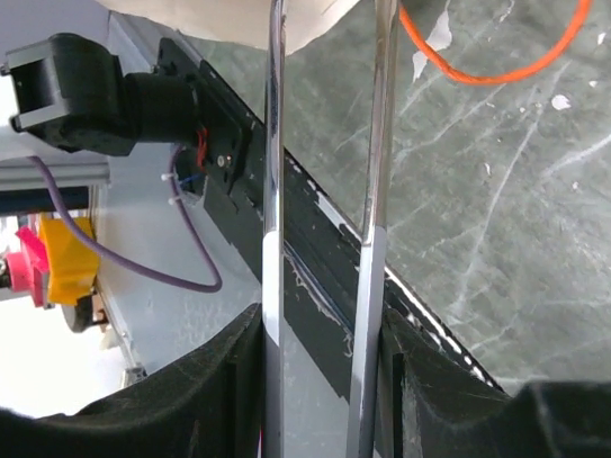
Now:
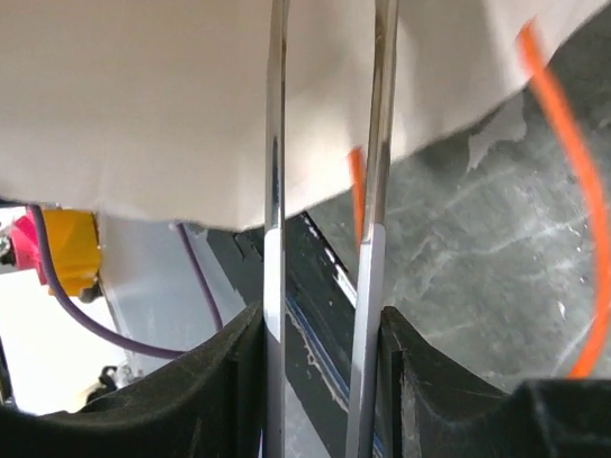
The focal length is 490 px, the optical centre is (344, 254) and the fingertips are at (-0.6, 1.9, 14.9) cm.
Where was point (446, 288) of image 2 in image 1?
[404, 181]
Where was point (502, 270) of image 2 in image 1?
[444, 152]
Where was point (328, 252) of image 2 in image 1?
[310, 183]
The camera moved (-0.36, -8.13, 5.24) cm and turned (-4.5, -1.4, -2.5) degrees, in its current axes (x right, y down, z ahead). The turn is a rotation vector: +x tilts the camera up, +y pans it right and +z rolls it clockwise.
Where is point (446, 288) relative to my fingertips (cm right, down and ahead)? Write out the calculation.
Match in image 1: (404, 181)
Lens distortion: small
Without the rotation = (404, 181) rotated by (4.5, 1.4, 2.5) degrees = (421, 144)
Disparity in y = 144 − 288 = -144 px
Pixels from centre = 144 − 254 = -110 px
Depth = (focal length × move down − pixels from centre × move ahead) ÷ disparity = (490 × (-8.13) − (-110) × 5.24) ÷ (-144) = (-3983.7 − (-576.4)) ÷ (-144) = -3407.3 ÷ (-144) = 23.7 cm
Right of the camera = (x − centre x) × depth ÷ focal length = (446 − 344) × 23.7 ÷ 490 = 4.9 cm
Down from the camera = (y − centre y) × depth ÷ focal length = (288 − 254) × 23.7 ÷ 490 = 1.6 cm
From the fingertips = (right, down, depth) − fingertips = (4.9, 1.6, 23.7) − (-0.6, 1.9, 14.9) = (5.5, -0.3, 8.8) cm
Between the fingers? no
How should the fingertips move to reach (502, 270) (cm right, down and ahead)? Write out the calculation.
Match in image 1: (444, 152)
Lens distortion: small
Without the rotation = (444, 152) rotated by (4.5, 1.4, 2.5) degrees = (464, 115)
Disparity in y = 115 − 270 = -155 px
Pixels from centre = 115 − 254 = -139 px
Depth = (focal length × move down − pixels from centre × move ahead) ÷ disparity = (490 × (-8.13) − (-139) × 5.24) ÷ (-155) = (-3983.7 − (-728.36)) ÷ (-155) = -3255.34 ÷ (-155) = 21.0 cm
Right of the camera = (x − centre x) × depth ÷ focal length = (502 − 344) × 21.0 ÷ 490 = 6.8 cm
Down from the camera = (y − centre y) × depth ÷ focal length = (270 − 254) × 21.0 ÷ 490 = 0.7 cm
From the fingertips = (right, down, depth) − fingertips = (6.8, 0.7, 21.0) − (-0.6, 1.9, 14.9) = (7.4, -1.2, 6.1) cm
Between the fingers? no
